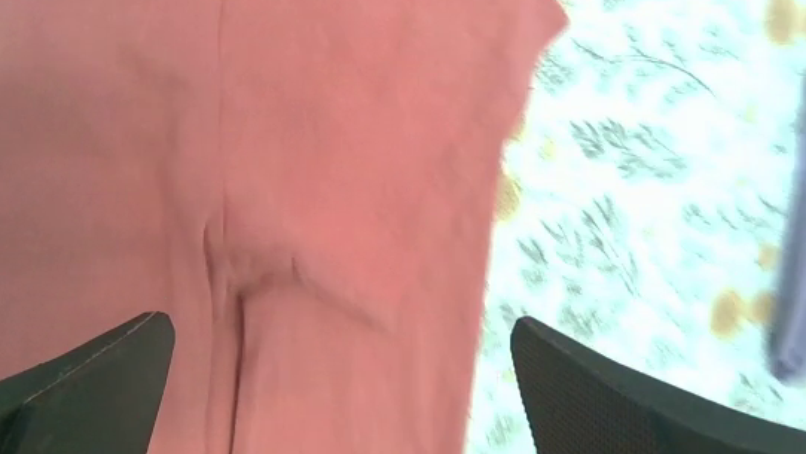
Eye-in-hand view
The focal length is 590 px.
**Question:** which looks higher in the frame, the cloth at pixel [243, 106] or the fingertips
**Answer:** The cloth at pixel [243, 106] is higher in the frame.

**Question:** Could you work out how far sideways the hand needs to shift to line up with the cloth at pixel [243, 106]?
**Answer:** Estimate: 4.1 centimeters to the left.

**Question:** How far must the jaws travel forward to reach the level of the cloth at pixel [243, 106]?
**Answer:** The cloth at pixel [243, 106] is 12.1 centimeters ahead.

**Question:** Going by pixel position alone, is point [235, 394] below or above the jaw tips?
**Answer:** In the shot, point [235, 394] is below the jaw tips.

